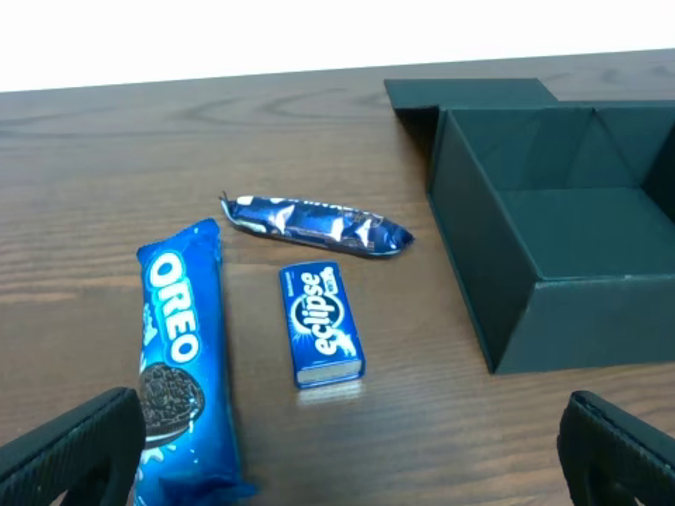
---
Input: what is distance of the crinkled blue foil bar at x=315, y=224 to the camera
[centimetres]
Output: 32.7 centimeters
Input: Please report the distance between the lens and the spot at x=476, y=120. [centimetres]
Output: 34.1 centimeters
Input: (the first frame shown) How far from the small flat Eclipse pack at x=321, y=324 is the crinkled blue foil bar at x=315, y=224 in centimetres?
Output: 9.0 centimeters
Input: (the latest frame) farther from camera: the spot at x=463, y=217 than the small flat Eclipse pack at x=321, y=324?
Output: Yes
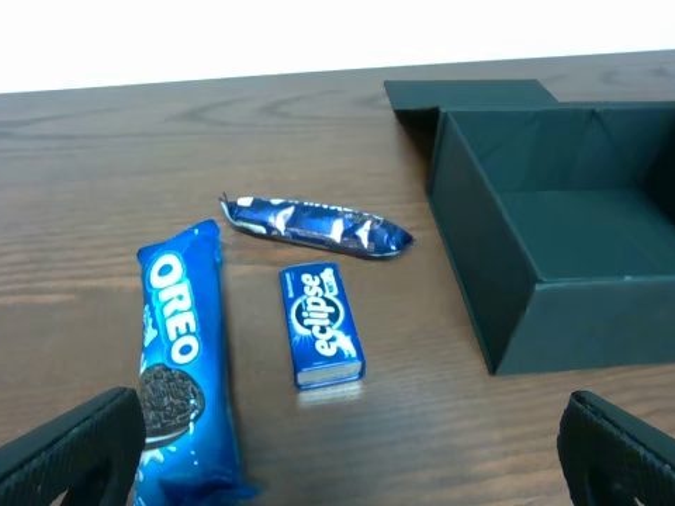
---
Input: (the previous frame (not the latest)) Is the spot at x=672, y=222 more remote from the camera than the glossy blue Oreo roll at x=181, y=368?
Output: Yes
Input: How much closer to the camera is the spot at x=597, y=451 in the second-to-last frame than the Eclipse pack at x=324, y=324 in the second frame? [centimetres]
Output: 18.2 centimeters
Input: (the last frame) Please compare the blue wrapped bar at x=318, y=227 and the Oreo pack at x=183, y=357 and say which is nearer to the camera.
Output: The Oreo pack
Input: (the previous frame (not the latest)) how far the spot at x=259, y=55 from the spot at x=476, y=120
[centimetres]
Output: 34.2 centimeters
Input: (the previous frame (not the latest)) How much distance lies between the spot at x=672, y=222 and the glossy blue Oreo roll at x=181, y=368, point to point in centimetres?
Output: 38.7 centimeters
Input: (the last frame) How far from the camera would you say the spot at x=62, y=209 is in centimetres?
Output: 37.5 centimeters
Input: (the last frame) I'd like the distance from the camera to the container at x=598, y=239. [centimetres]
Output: 35.0 centimeters
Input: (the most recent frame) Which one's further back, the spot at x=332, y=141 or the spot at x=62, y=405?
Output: The spot at x=332, y=141
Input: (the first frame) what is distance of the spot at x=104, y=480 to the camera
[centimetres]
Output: 8.4 centimeters
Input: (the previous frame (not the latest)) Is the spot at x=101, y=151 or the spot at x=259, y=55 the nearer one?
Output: The spot at x=101, y=151
